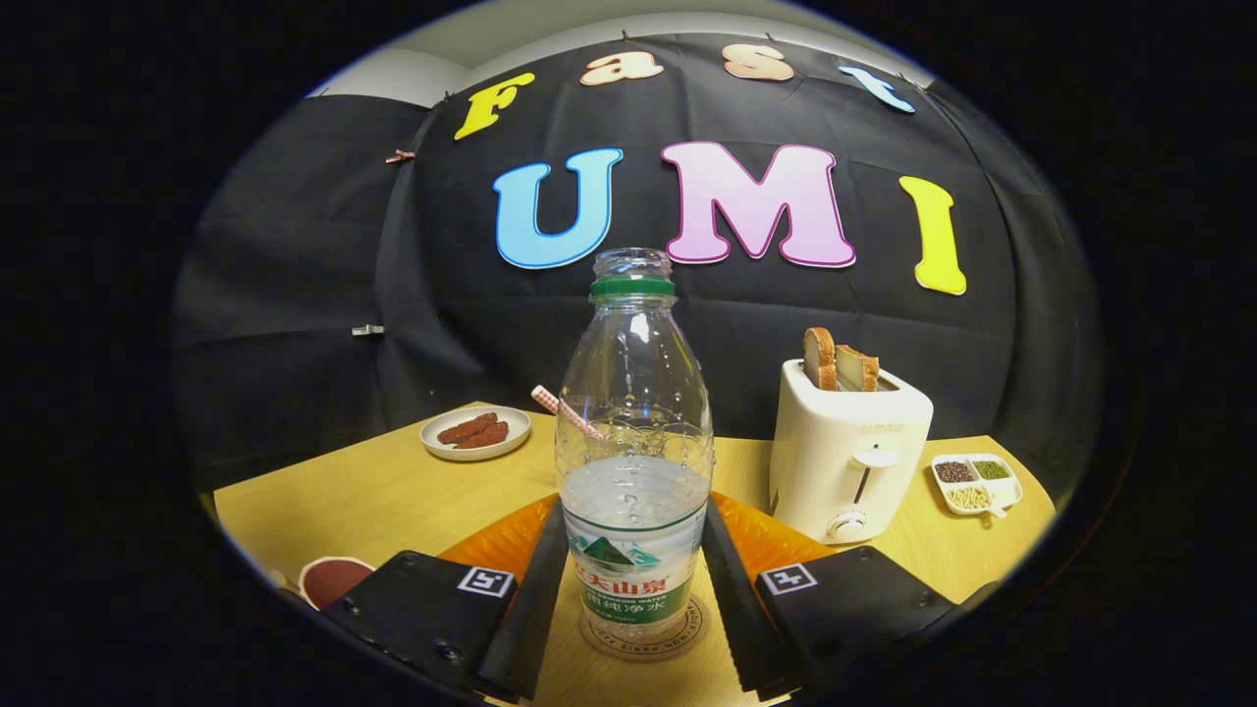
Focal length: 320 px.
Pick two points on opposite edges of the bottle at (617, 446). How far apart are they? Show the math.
Real span ≈ 5.6 cm
Edge pixels: (554, 453), (712, 436)
Span in pixels = √((712 − 554)² + (453 − 436)²) = 159 px
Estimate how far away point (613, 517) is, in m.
0.098
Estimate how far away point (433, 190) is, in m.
0.687
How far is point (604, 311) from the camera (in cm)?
10.8
